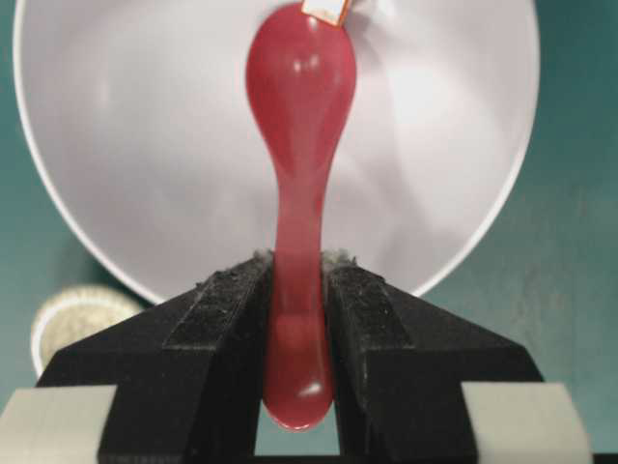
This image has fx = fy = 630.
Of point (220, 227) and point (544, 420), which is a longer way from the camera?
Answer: Point (220, 227).
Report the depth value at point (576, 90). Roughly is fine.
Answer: 0.24 meters.
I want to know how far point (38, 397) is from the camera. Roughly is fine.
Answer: 0.08 meters.
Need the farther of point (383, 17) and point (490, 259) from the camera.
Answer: Point (490, 259).
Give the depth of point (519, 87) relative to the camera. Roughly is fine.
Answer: 0.18 meters.
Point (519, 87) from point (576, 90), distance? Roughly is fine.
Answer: 0.07 meters.
